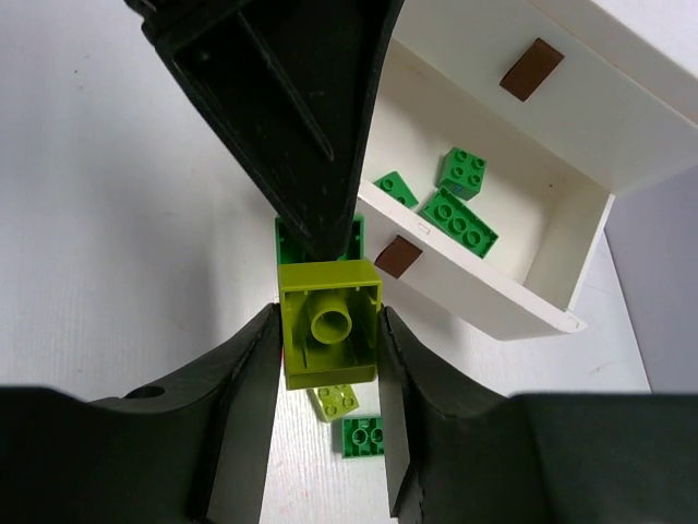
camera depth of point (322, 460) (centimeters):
36.0
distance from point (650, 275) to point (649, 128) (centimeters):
26.9
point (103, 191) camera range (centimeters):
36.7
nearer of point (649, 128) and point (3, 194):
point (649, 128)
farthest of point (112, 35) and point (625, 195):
point (112, 35)
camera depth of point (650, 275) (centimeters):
47.3
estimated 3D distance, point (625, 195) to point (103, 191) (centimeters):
42.8
